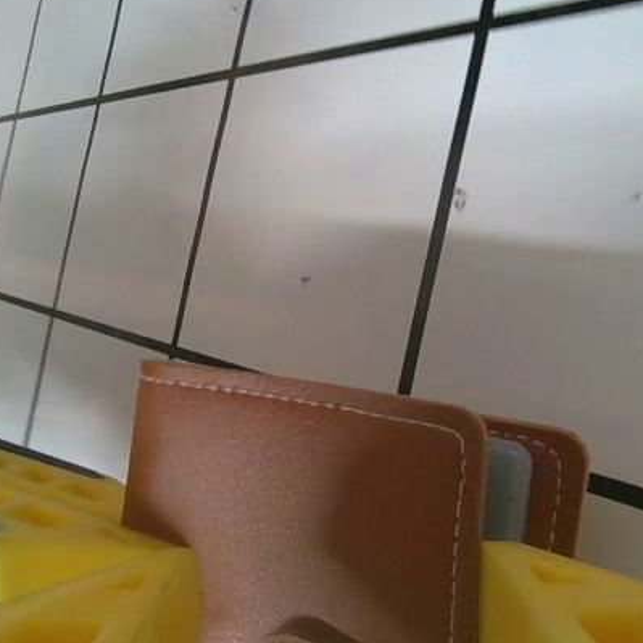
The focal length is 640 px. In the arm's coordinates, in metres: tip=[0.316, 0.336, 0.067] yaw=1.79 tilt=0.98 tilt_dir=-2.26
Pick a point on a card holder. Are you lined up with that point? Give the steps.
Card holder: pixel (310, 500)
Spot straight below the gripper: (364, 574)
Offset right in the image ≈ -0.009 m
Offset up in the image ≈ 0.011 m
Image right, in the arm's axes = (cos(yaw), sin(yaw)) = (cos(1.79), sin(1.79)) = (-0.217, 0.976)
Image up, in the arm's axes = (-sin(yaw), cos(yaw)) = (-0.976, -0.217)
Move = offset right × image right + offset up × image up = -0.009 × (-0.217, 0.976) + 0.011 × (-0.976, -0.217) = (-0.009, -0.011) m
Goal = tip + move = (0.316, 0.336) + (-0.009, -0.011) = (0.307, 0.325) m
Distance to move = √((-0.009)² + (-0.011)²) = 0.014 m
Lined up (within 0.02 m)? 0.014 < 0.02, so yes
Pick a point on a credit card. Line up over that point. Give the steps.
Credit card: pixel (505, 490)
Spot straight below the gripper: (364, 574)
Offset right in the image ≈ 0.020 m
Offset up in the image ≈ 0.012 m
Image right, in the arm's axes = (cos(yaw), sin(yaw)) = (cos(1.79), sin(1.79)) = (-0.217, 0.976)
Image up, in the arm's axes = (-sin(yaw), cos(yaw)) = (-0.976, -0.217)
Move = offset right × image right + offset up × image up = 0.020 × (-0.217, 0.976) + 0.012 × (-0.976, -0.217) = (-0.016, 0.017) m
Goal = tip + move = (0.316, 0.336) + (-0.016, 0.017) = (0.300, 0.353) m
Distance to move = √((-0.016)² + 0.017²) = 0.023 m
Lined up before the move (within 0.02 m)? 0.023 ≥ 0.02, so no
